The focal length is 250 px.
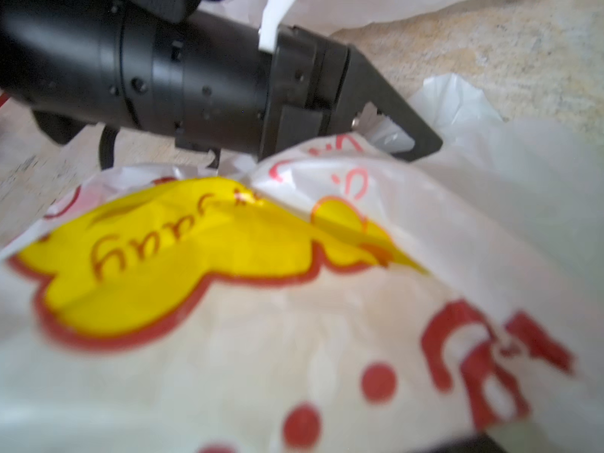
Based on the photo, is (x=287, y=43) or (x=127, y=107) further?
(x=127, y=107)

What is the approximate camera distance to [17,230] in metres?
0.272

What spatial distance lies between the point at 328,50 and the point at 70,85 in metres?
0.106

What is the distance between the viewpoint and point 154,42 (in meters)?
0.100

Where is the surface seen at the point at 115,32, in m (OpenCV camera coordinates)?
(-0.071, -0.069, 0.098)

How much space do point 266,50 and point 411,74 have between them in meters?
0.150

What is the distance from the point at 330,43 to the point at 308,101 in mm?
23

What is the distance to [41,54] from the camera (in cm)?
9.9

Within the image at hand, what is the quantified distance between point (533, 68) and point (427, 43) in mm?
79

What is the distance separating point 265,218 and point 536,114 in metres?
0.201

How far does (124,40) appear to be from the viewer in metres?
0.099

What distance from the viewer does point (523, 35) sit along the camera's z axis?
0.186 m

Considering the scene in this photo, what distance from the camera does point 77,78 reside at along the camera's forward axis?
10.3 centimetres

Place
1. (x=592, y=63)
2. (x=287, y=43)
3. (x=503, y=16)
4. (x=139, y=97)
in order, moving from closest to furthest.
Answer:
(x=287, y=43)
(x=139, y=97)
(x=592, y=63)
(x=503, y=16)

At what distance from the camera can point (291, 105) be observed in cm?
9.4

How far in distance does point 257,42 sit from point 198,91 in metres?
0.032

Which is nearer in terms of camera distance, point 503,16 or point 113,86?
point 113,86

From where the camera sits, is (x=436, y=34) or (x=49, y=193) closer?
(x=436, y=34)

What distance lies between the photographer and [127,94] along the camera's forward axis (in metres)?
0.107

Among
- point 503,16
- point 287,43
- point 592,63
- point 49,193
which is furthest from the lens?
point 49,193

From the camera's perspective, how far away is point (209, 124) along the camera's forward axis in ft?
0.376

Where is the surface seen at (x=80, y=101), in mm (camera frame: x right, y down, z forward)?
(-94, -49, 109)

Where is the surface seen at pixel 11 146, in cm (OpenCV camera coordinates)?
(-39.1, -10.1, 35.0)
